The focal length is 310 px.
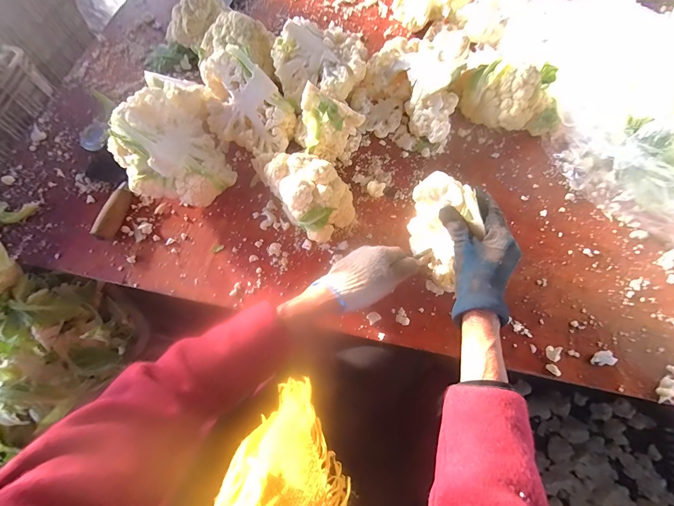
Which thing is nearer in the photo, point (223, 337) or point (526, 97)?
point (223, 337)

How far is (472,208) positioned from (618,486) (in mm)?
711

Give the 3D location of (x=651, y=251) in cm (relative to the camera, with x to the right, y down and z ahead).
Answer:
(49.1, -0.3, 48.1)

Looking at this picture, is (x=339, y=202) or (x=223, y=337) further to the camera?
(x=339, y=202)

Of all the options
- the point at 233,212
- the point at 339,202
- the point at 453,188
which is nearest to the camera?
the point at 453,188

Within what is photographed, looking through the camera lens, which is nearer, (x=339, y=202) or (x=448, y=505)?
(x=448, y=505)

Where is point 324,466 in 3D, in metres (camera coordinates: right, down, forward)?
(-0.007, 0.118, 0.171)

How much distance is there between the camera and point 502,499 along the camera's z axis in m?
0.275

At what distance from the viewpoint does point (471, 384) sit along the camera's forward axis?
342 millimetres

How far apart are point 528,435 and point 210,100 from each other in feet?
1.986

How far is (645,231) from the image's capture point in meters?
0.489

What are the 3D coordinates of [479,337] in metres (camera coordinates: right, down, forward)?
(0.161, 0.095, 0.349)

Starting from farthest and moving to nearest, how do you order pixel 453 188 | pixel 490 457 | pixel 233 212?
pixel 233 212
pixel 453 188
pixel 490 457

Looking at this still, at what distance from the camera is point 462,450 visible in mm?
315

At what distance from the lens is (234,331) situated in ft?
1.135

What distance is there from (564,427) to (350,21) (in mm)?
1009

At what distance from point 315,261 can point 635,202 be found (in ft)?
1.714

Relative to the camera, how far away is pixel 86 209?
19.90 inches

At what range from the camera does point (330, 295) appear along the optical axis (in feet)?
1.165

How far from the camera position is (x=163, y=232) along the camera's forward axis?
1.592 ft

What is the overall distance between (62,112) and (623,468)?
4.468 feet

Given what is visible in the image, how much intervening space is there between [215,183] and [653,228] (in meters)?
0.683

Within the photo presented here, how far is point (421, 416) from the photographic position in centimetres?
39.9
